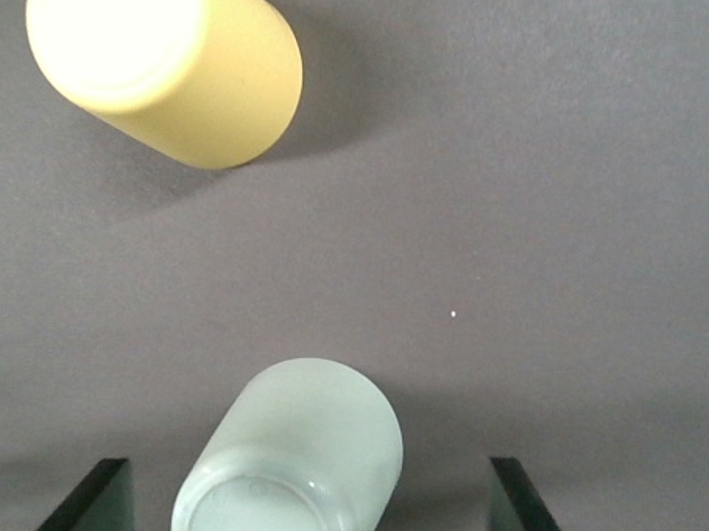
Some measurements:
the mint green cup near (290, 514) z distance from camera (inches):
6.4
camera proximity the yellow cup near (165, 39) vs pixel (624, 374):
yellow cup near (165, 39)
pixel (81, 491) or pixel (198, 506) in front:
pixel (81, 491)
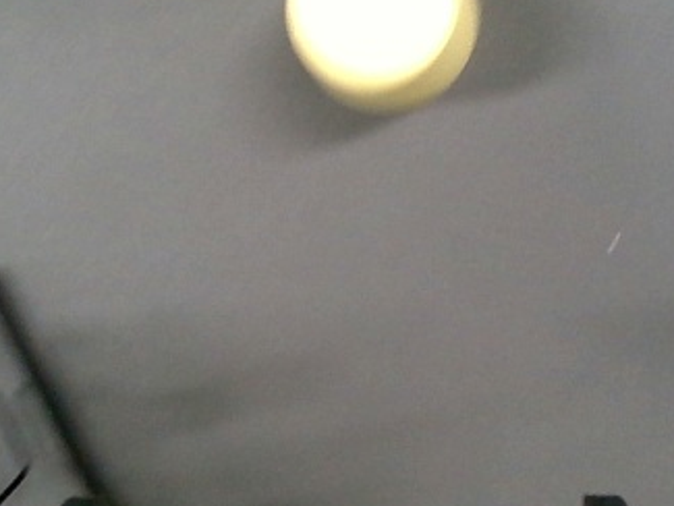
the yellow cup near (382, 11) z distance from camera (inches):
10.3
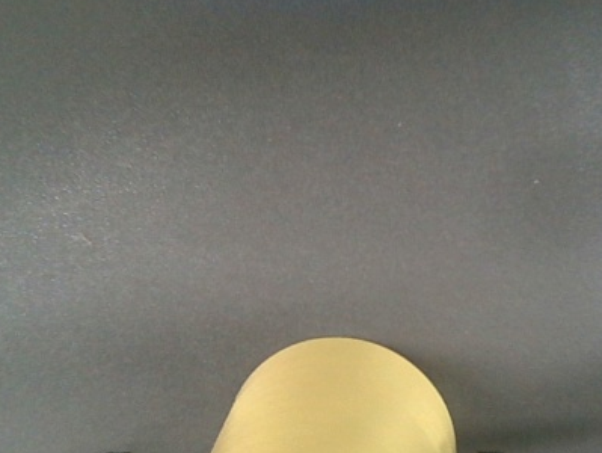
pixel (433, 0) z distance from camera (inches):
6.9
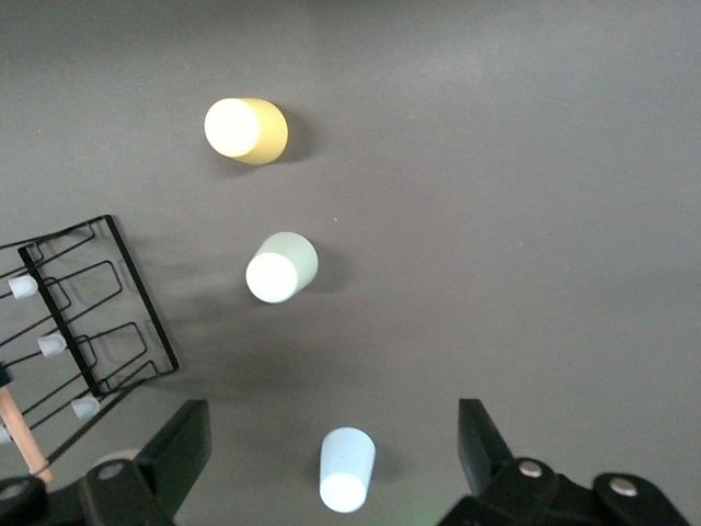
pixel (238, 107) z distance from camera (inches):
16.4
